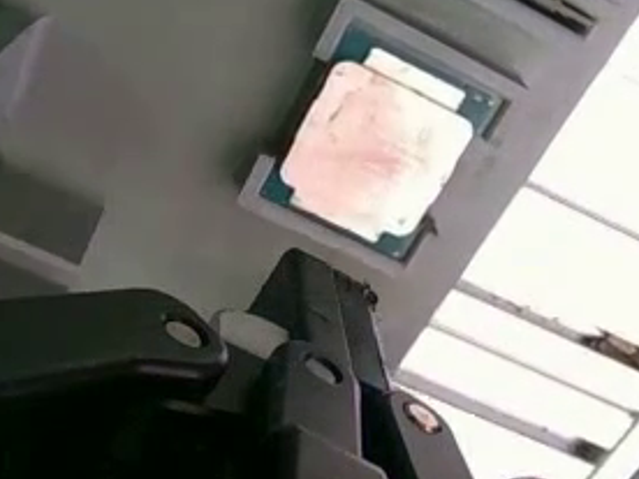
please estimate depth for the spot at pixel (191, 183) 275 millimetres.
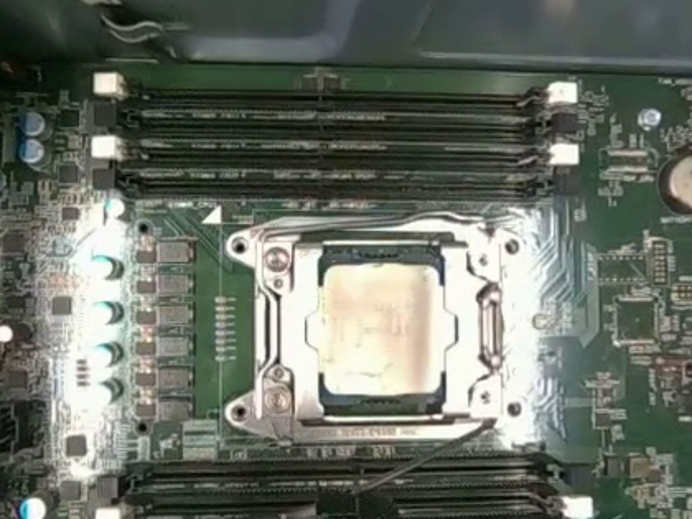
please estimate depth for the spot at pixel (30, 290) 212 millimetres.
